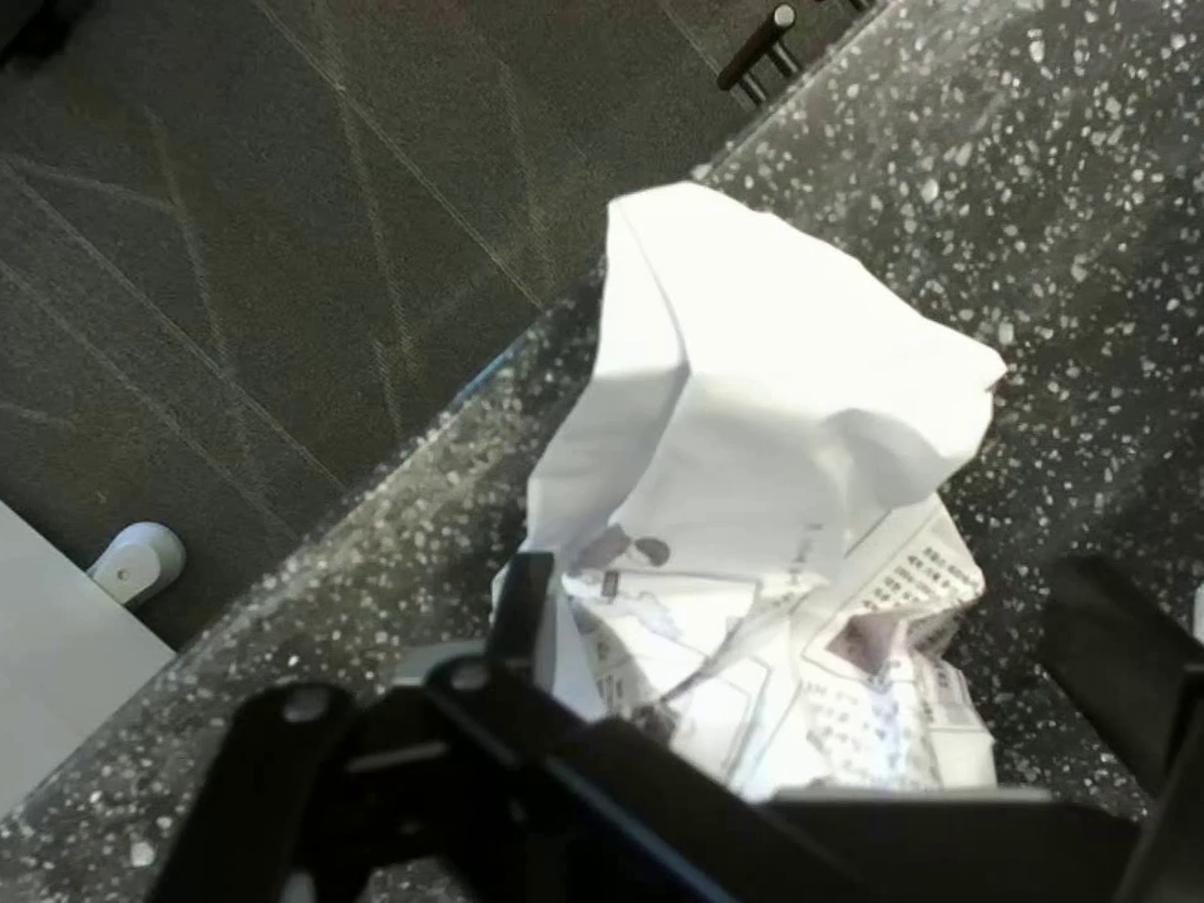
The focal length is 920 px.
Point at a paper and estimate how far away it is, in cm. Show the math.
Location: (740, 518)
Edges: (528, 486), (936, 496)
Size in pixels = sqrt((936 - 528)^2 + (496 - 486)^2) = 408 px
Actual size: about 6.8 cm
Depth = focal length * actual size / size in pixels = 920 * 6.8 / 408 = 15.3 cm
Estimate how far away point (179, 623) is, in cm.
107.2
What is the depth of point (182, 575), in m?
1.060
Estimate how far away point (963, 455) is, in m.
0.145
